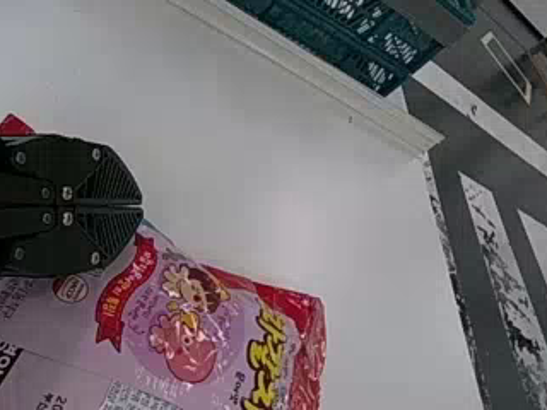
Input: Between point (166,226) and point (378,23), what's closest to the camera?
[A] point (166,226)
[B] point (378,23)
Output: A
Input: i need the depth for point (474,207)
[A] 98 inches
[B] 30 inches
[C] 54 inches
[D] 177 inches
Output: A
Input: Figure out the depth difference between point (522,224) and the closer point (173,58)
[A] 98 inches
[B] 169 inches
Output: A
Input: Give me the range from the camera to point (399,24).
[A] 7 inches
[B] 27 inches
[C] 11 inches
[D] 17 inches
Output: D
